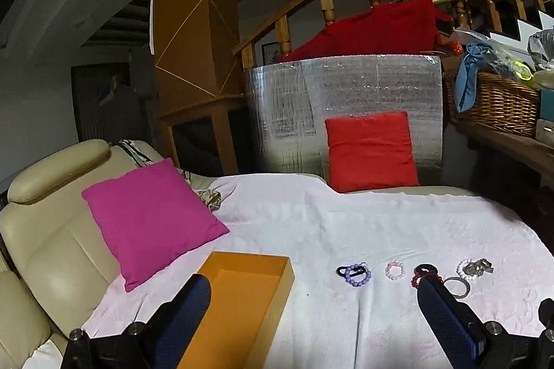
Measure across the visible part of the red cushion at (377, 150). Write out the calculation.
Real size ~ 38.7 cm
Edge pixels: (328, 155), (412, 147)
Size in the image = sqrt((412 - 328)**2 + (155 - 147)**2) = 84 px
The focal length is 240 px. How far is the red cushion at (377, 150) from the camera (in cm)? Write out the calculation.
Distance = focal length * real size / size in the image = 240 * 38.7 / 84 = 110.6 cm
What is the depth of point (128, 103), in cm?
322.9
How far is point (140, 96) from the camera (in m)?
3.501
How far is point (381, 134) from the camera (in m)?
1.041
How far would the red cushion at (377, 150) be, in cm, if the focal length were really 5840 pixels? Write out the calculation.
Distance = focal length * real size / size in the image = 5840 * 38.7 / 84 = 2690.6 cm
